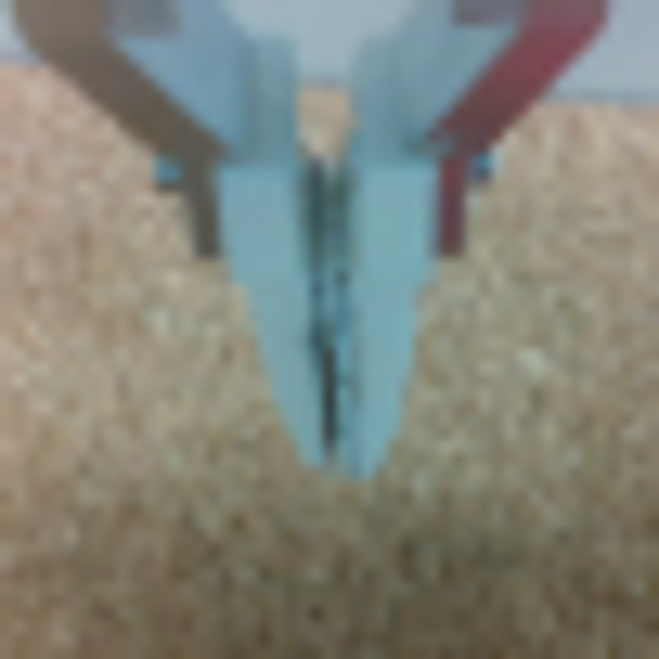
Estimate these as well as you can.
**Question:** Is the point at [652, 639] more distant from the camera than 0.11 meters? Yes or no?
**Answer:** Yes

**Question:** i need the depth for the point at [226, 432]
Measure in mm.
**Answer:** 229 millimeters

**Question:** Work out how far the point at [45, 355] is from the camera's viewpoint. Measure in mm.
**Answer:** 240 millimeters

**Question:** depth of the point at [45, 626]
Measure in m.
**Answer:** 0.203 meters

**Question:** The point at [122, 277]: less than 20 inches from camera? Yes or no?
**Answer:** Yes

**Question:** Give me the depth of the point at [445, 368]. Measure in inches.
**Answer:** 9.4 inches

